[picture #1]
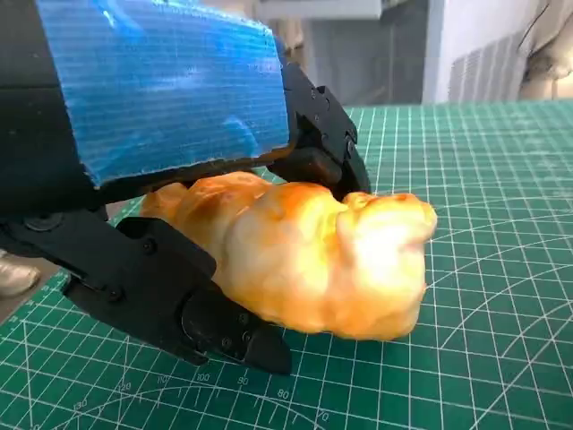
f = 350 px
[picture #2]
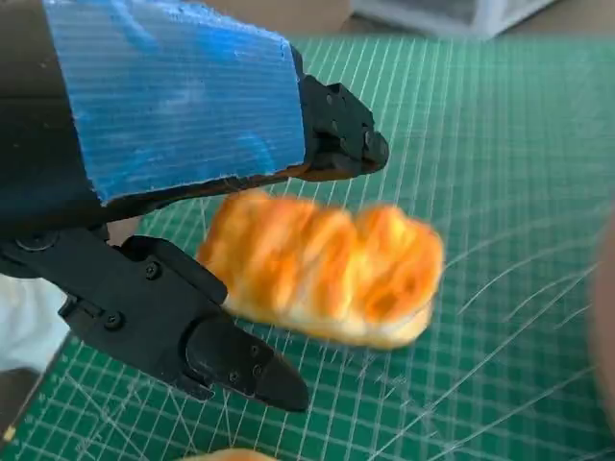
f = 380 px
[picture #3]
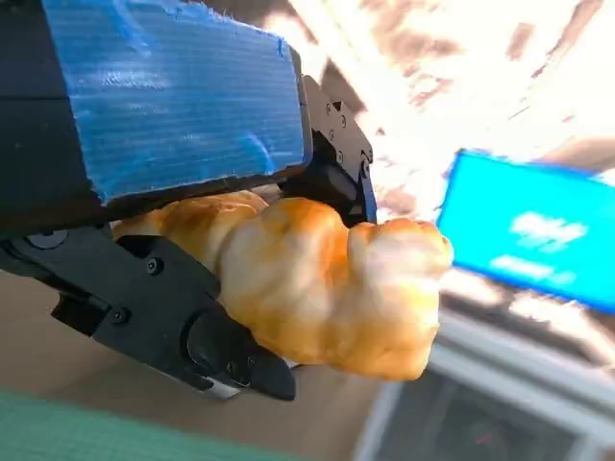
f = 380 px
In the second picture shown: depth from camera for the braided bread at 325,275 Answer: Roughly 5.8 inches.
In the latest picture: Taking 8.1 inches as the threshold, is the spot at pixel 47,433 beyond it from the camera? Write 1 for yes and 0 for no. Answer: 1
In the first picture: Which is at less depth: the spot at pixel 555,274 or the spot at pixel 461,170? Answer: The spot at pixel 555,274 is closer to the camera.
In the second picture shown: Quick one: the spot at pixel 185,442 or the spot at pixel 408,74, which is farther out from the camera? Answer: The spot at pixel 408,74 is more distant.
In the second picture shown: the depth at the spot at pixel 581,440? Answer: It's about 5.5 inches away.
